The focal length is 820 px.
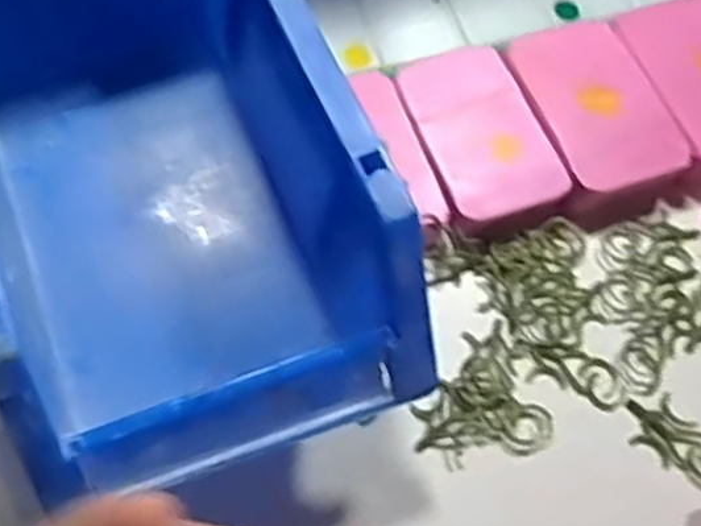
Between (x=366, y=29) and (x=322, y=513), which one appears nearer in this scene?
(x=322, y=513)

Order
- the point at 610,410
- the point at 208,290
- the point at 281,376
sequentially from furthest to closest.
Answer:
1. the point at 610,410
2. the point at 208,290
3. the point at 281,376

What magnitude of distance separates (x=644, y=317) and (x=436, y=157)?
0.095 metres

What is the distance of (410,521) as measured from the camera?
30.1cm

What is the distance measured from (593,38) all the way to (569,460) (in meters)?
0.166

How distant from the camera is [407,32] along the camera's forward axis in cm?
36.1

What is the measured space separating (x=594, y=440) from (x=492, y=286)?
6.3 centimetres

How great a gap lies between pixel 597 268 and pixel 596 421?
58 millimetres

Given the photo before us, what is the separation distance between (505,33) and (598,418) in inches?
6.38

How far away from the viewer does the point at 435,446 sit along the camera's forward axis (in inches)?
12.22

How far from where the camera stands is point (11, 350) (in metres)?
0.199

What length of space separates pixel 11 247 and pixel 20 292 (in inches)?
0.70

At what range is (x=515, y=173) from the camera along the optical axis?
0.331m

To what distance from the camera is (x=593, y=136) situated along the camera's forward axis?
34.1 cm

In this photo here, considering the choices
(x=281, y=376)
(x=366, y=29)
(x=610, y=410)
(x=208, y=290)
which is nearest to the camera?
(x=281, y=376)

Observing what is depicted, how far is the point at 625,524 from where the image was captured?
12.33 inches

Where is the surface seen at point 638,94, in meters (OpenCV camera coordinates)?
(0.109, -0.068, 0.350)

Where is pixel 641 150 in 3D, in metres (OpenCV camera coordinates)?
(0.106, -0.044, 0.340)

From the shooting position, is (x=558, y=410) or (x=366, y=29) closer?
(x=558, y=410)

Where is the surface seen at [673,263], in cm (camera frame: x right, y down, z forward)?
(11.9, -0.2, 34.8)

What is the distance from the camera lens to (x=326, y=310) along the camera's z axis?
0.973ft

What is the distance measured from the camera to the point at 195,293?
0.292m
